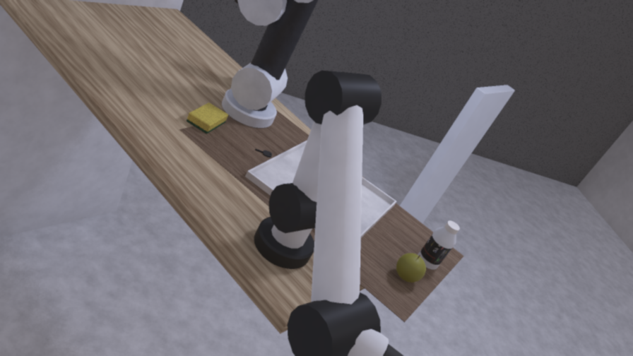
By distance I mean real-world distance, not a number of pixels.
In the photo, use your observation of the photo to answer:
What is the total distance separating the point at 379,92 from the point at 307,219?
259 millimetres

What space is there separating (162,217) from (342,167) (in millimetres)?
1700

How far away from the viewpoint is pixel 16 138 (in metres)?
1.769

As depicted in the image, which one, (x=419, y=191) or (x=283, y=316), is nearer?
(x=283, y=316)

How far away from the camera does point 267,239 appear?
1.072m

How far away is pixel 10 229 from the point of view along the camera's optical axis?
2.001m

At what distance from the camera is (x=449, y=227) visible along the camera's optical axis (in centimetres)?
124.4

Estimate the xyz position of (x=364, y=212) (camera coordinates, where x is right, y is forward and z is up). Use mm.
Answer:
(114, 1355, -82)

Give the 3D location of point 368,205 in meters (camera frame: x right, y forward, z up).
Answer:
(0.127, 1.387, -0.068)

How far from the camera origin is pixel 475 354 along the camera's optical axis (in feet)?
8.469

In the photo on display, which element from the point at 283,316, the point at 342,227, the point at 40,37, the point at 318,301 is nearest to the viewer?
the point at 318,301

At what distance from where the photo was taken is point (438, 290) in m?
2.852

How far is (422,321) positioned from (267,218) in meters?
1.694

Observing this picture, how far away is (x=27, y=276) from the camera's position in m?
1.914

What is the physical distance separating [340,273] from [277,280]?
0.270 m

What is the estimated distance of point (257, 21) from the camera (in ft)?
4.325

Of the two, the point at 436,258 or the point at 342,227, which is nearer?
the point at 342,227

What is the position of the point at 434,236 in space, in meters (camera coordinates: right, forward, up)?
(0.263, 1.262, -0.131)

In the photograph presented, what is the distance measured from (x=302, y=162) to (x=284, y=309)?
10.24 inches

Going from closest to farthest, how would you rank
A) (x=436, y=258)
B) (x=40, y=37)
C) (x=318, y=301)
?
(x=318, y=301)
(x=436, y=258)
(x=40, y=37)

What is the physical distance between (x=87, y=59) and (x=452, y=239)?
0.965m

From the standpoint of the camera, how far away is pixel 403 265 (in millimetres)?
1187

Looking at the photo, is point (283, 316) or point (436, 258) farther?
point (436, 258)
